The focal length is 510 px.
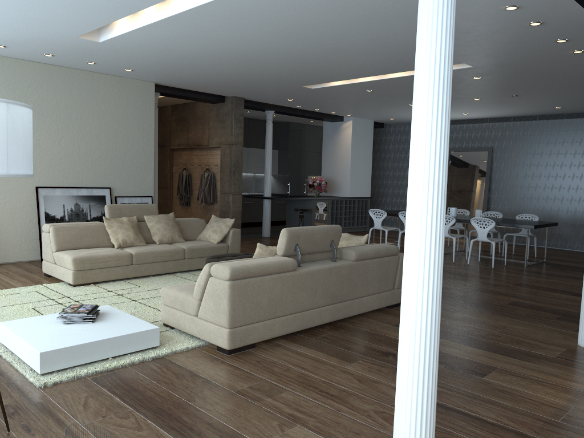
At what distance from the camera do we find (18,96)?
24.3 feet

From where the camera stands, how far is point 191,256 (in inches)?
281

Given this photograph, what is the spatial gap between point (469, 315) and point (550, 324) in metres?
0.78

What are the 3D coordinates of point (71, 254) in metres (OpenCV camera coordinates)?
(-2.66, 0.43, 6.11)

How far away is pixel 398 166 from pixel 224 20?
9.66 metres

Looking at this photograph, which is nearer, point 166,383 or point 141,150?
point 166,383

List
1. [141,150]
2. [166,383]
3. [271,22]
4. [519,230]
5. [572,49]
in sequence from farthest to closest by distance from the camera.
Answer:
[519,230] → [141,150] → [572,49] → [271,22] → [166,383]

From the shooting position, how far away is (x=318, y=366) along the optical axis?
12.4 feet

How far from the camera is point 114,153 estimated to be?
8.52 m

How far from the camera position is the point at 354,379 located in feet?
11.7

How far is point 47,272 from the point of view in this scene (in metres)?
6.53

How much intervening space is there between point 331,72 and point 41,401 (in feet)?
19.7

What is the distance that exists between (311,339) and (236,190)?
6.37 metres

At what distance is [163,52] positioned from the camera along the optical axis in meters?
6.69

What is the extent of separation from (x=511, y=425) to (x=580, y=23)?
4.03m

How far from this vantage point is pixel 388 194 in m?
14.4

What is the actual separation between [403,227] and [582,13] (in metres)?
9.69

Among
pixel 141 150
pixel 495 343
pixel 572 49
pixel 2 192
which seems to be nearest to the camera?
pixel 495 343

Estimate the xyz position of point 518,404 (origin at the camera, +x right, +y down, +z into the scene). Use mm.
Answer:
(1449, 1186, 3242)

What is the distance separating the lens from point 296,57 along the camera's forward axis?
6767mm

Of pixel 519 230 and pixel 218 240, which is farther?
pixel 519 230

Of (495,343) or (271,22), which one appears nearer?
(495,343)

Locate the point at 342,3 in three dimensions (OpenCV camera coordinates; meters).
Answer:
(0.46, -1.97, 4.62)
